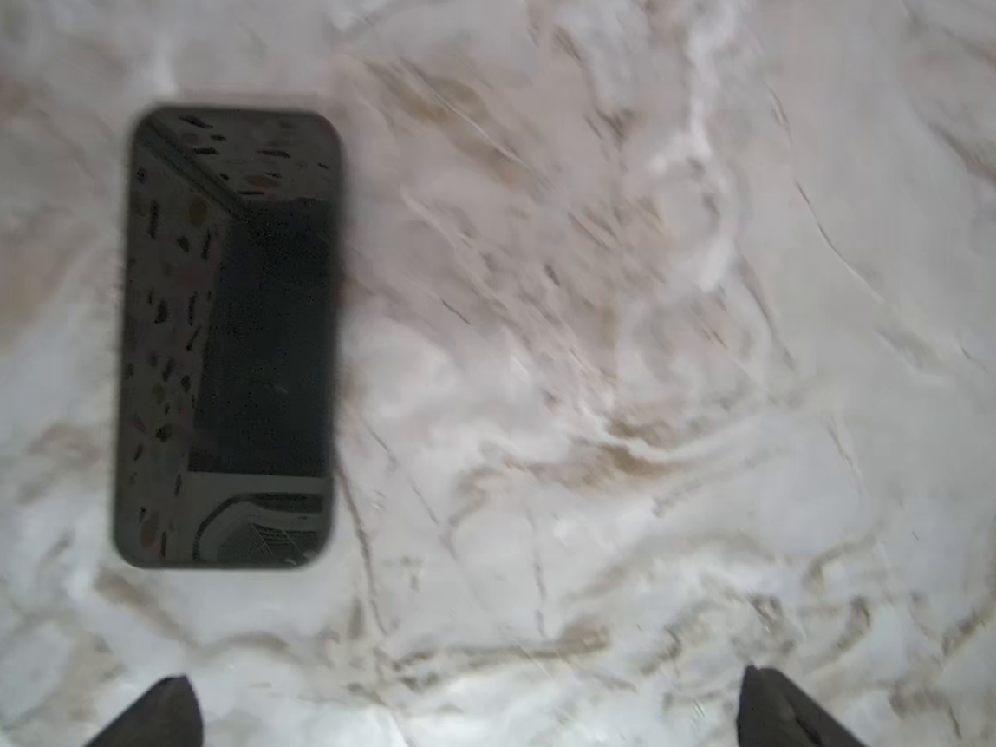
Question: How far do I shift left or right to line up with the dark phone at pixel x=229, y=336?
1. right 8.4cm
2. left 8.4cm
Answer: 2.

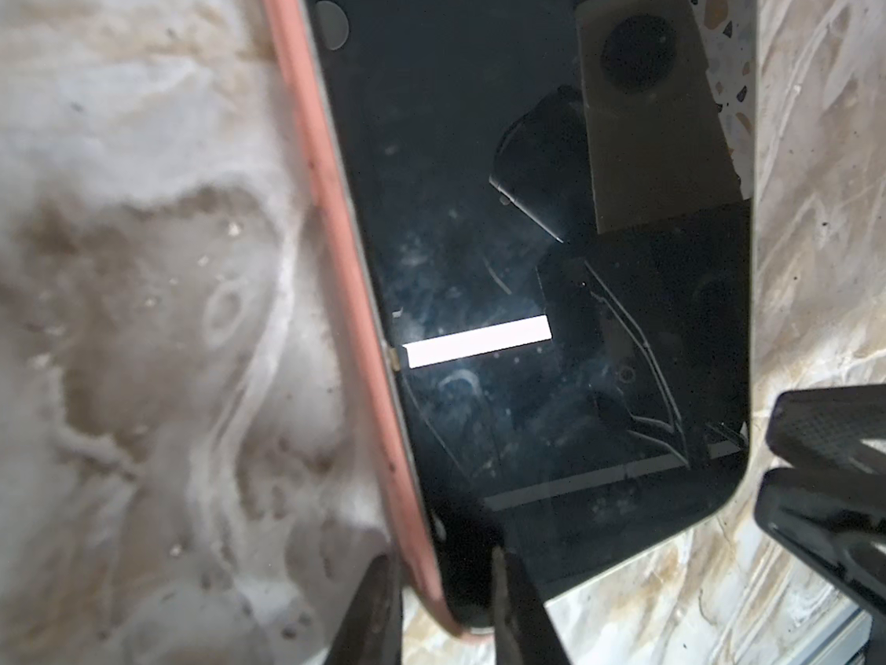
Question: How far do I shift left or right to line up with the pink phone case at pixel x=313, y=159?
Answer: Left 1.8cm

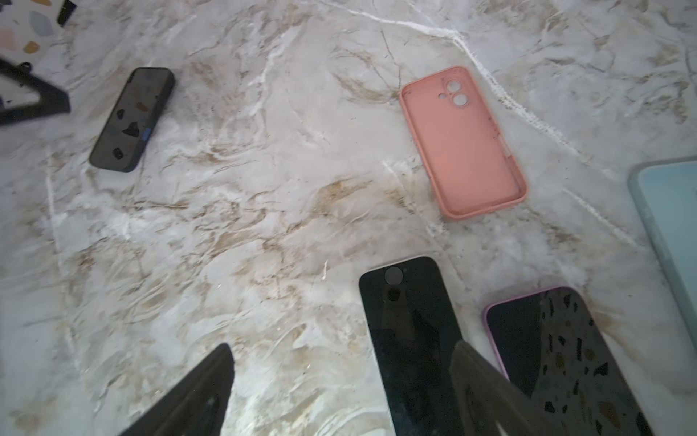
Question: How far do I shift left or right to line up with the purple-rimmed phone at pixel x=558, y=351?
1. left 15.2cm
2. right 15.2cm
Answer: 2.

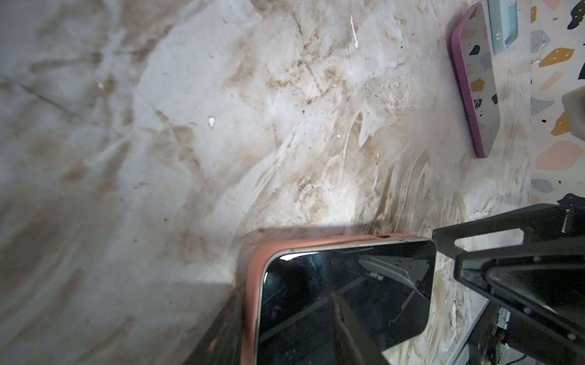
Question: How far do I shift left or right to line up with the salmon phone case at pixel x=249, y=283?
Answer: Left 1.7cm

